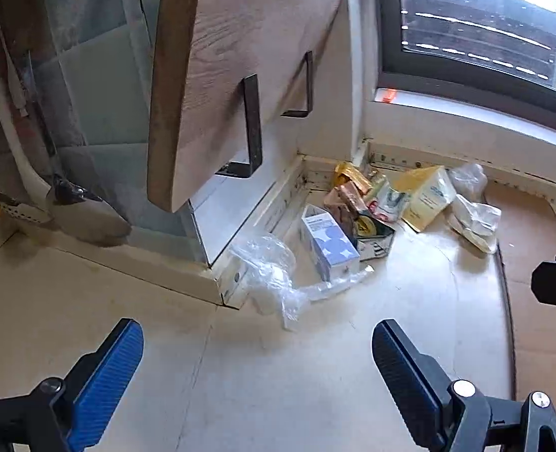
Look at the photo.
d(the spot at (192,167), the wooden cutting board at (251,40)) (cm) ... 9
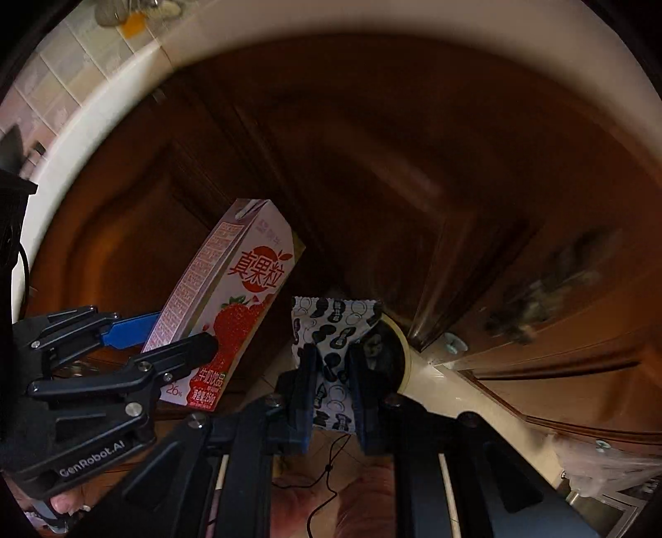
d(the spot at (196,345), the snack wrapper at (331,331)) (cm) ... 7
